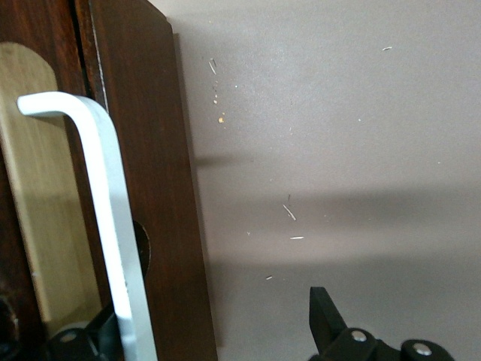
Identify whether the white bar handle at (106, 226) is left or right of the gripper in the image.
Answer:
Left.
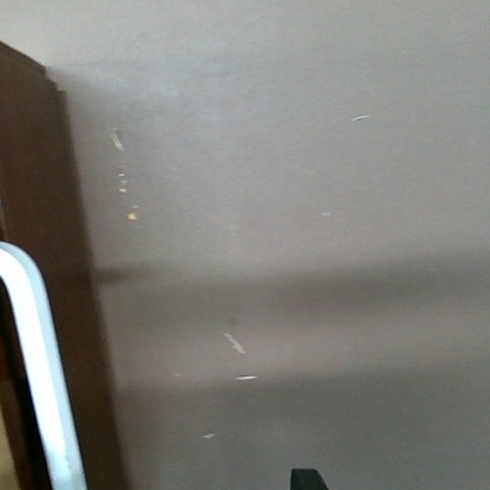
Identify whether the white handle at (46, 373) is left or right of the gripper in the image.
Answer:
Left.
